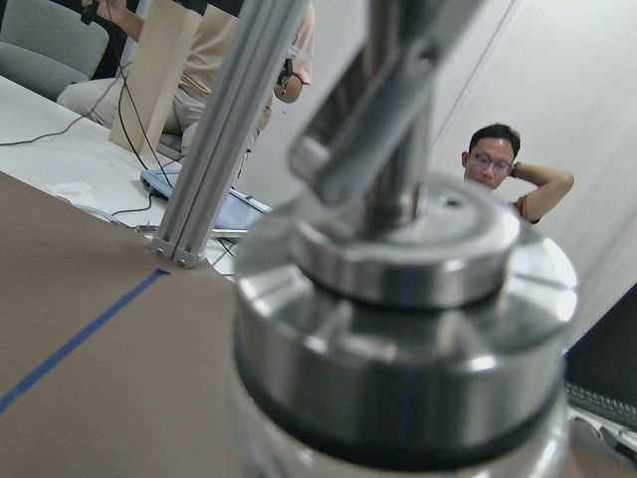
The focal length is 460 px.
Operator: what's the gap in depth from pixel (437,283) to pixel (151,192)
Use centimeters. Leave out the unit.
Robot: 91.8
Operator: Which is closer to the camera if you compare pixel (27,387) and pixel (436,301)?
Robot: pixel (436,301)
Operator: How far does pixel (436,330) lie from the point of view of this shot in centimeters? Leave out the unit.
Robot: 13.7
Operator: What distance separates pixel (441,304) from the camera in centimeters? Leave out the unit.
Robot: 13.9
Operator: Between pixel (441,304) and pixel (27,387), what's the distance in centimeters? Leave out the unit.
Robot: 36.4
